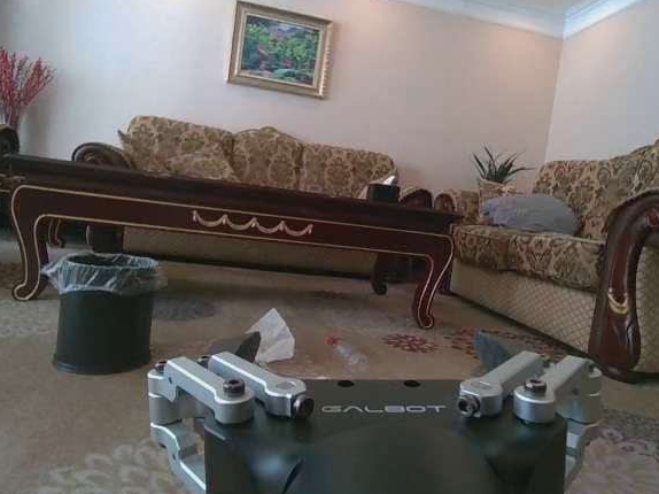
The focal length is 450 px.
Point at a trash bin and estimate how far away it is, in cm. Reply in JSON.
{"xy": [107, 291], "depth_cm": 105.6}
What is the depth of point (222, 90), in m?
3.643
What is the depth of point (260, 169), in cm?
344.1
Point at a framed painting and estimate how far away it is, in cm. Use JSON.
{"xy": [280, 47], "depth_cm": 369.6}
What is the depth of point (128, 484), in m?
0.695
